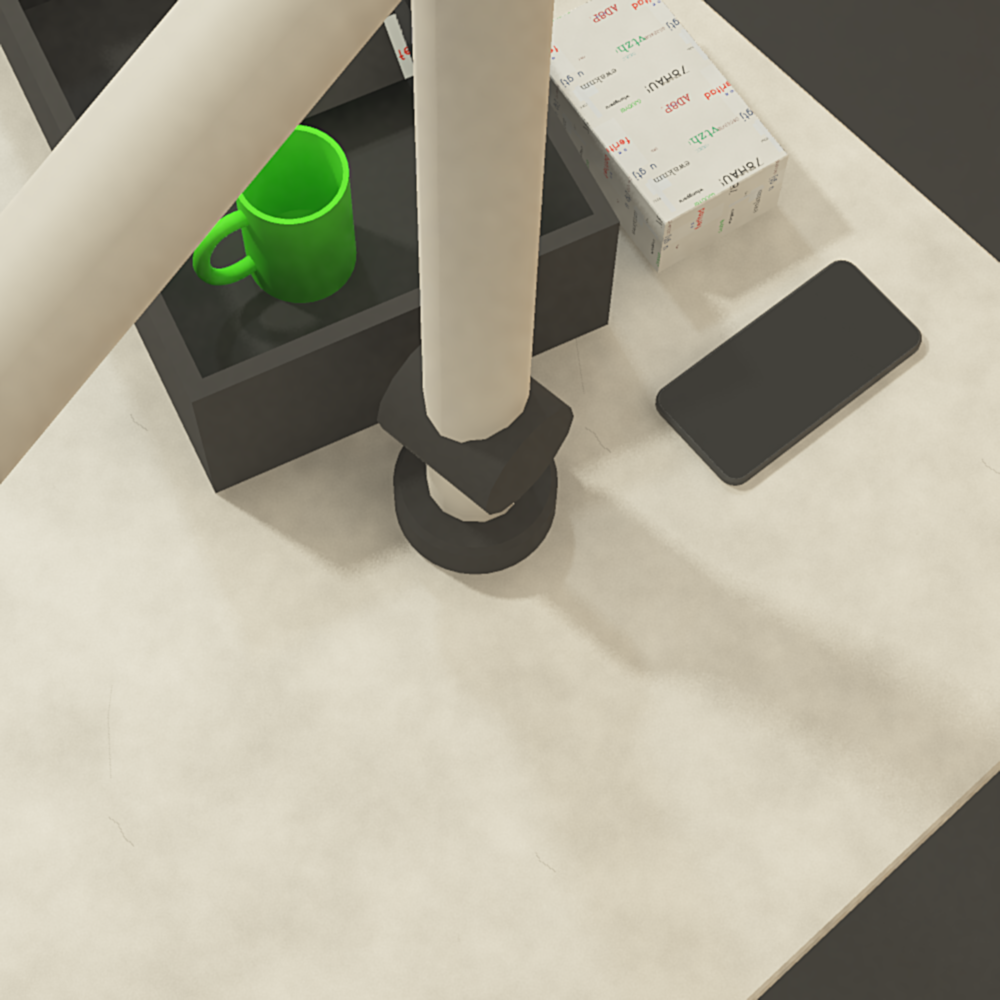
**Question:** 0.1 feet wide hole, the phone near (788,372) pass or not
[a] Yes
[b] No
**Answer:** [b]

